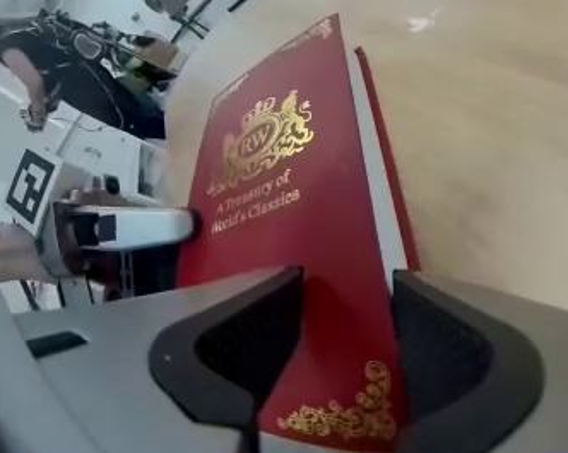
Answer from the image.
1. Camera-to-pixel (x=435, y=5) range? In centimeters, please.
approx. 15.0 cm
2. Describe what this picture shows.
A gripper with dark-padded jaws is at a red hardcover with gold lettering on a light wooden surface, with another gripper-like device and a cluttered room behind it.
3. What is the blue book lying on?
The book is red, not blue; it's on a light wooden surface.
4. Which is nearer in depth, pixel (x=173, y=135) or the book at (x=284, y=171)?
the book at (x=284, y=171)
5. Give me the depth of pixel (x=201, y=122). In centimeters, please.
approx. 45.1 cm
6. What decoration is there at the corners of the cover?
The corners have ornate gold scrollwork.
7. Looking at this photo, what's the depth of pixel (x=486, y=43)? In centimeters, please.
approx. 11.8 cm
